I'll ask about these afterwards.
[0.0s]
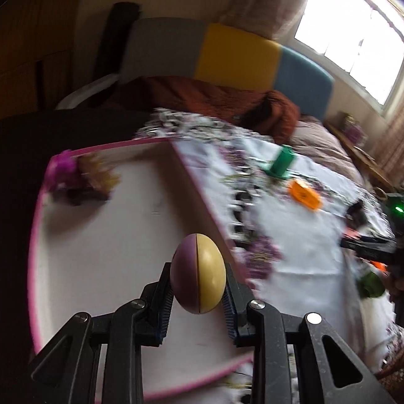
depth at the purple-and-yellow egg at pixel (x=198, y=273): 7.9 cm
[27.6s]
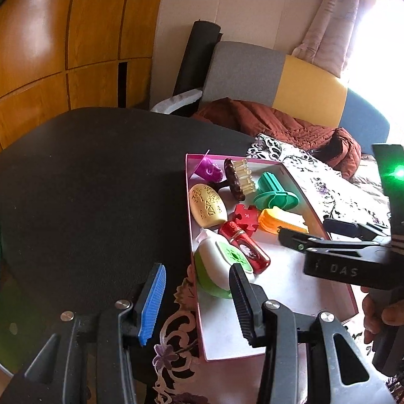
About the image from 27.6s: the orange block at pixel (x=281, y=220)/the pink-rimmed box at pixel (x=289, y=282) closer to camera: The pink-rimmed box
